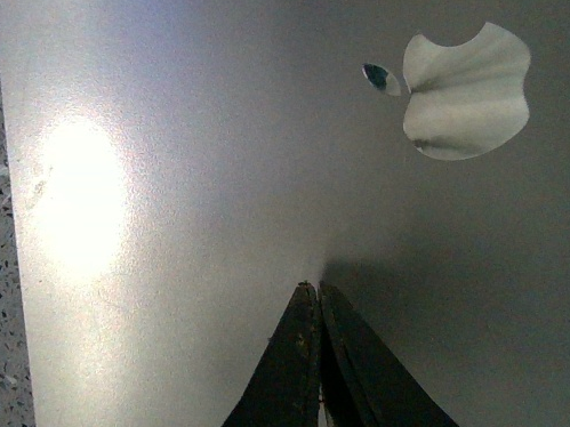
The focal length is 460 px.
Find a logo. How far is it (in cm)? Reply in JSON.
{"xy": [468, 90], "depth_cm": 10.5}
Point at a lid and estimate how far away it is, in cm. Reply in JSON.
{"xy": [199, 145], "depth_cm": 10.6}
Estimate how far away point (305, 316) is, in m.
0.09
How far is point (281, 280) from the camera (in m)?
0.11
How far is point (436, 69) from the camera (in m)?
0.10
